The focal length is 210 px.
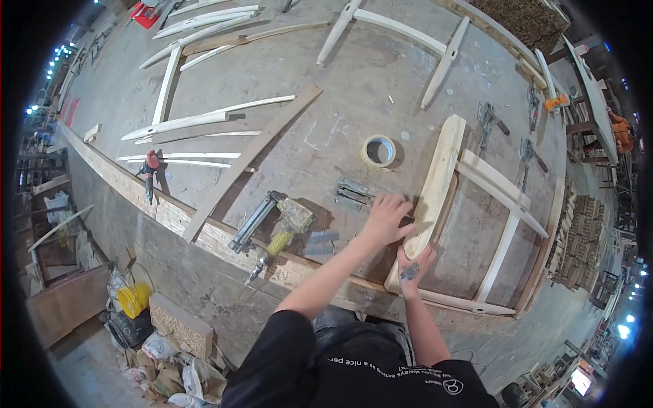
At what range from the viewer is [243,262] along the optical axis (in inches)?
23.07

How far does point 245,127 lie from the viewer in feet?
1.80

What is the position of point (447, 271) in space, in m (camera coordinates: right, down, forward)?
(0.412, 0.206, 0.649)

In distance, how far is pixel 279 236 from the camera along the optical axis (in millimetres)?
561

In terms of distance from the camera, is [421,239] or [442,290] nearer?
[421,239]

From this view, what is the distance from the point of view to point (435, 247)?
62.3cm

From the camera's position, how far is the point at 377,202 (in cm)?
48.6

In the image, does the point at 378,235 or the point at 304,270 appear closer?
the point at 378,235

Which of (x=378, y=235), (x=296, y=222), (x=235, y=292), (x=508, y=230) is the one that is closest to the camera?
(x=378, y=235)

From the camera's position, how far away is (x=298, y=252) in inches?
24.92

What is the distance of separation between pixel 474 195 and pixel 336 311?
0.62m

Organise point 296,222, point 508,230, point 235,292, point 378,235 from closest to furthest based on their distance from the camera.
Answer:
1. point 378,235
2. point 296,222
3. point 508,230
4. point 235,292

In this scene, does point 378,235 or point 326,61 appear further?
point 326,61

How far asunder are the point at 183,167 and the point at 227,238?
32.0 centimetres

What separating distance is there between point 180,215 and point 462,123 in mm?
969

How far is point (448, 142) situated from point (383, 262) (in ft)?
1.42

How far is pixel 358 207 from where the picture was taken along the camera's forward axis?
0.62 meters

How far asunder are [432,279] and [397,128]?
1.715 ft

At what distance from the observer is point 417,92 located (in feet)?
1.90

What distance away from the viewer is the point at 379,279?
2.109ft

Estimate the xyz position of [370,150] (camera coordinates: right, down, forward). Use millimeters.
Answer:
(114, -192, 596)

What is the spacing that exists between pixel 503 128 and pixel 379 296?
687 mm

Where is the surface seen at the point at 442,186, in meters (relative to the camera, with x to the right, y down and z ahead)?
(0.323, -0.083, 0.551)
